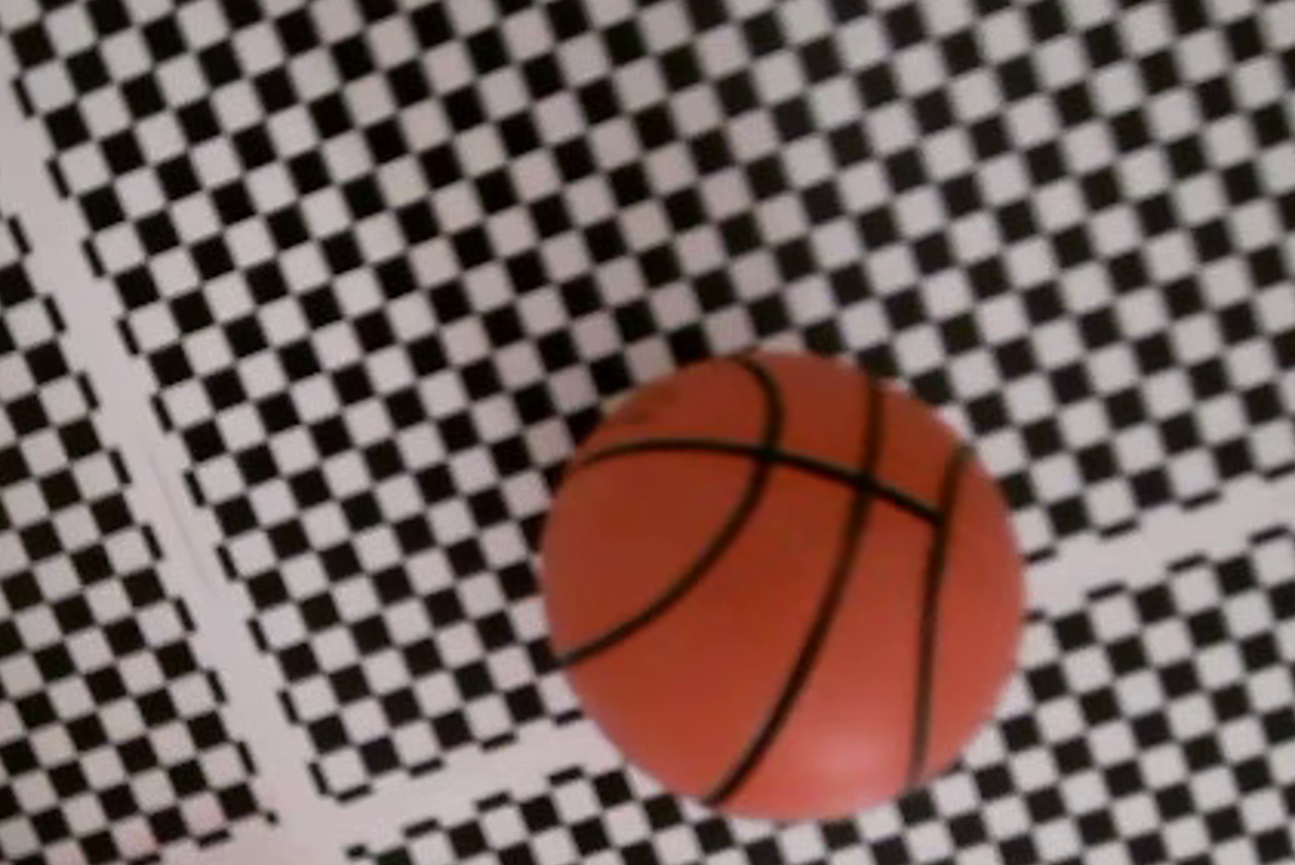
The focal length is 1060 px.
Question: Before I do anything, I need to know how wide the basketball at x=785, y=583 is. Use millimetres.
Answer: My estimate is 57 millimetres.

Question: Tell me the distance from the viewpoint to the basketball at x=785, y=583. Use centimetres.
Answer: Close to 11.9 centimetres.

